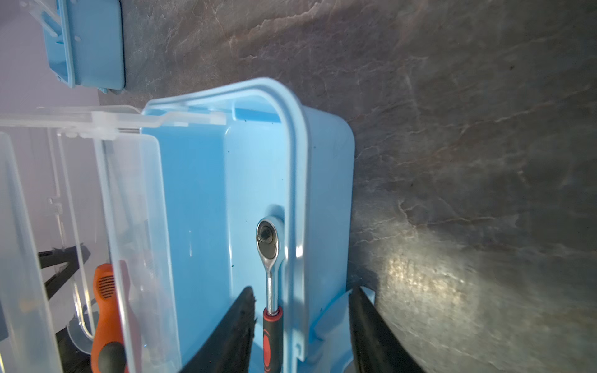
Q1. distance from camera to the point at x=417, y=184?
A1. 117 millimeters

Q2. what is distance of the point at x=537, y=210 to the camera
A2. 91 millimeters

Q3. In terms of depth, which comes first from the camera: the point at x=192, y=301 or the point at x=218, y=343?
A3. the point at x=218, y=343

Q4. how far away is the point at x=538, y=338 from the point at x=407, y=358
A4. 88 millimeters

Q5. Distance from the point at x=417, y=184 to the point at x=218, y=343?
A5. 115 millimeters

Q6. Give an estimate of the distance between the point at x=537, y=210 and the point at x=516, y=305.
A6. 44 millimeters

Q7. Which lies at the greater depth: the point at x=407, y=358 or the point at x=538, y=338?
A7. the point at x=538, y=338

